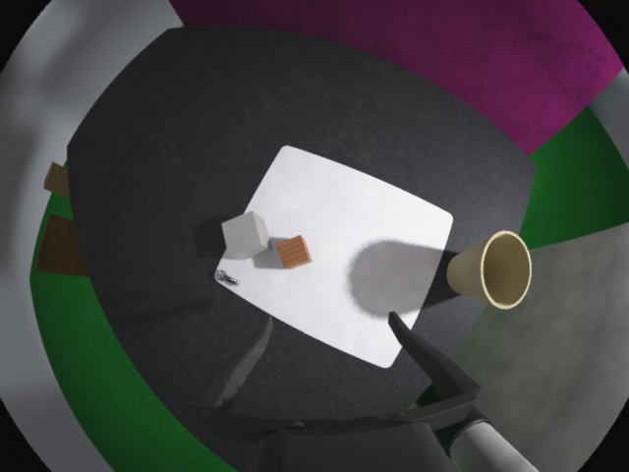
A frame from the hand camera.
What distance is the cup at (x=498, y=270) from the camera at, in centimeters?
20.4
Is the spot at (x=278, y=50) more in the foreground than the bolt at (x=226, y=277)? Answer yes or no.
No.
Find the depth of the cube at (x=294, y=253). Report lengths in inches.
10.0
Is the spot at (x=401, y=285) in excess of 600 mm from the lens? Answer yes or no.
No.
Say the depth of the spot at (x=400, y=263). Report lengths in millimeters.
267
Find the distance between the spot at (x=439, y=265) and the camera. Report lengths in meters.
0.260
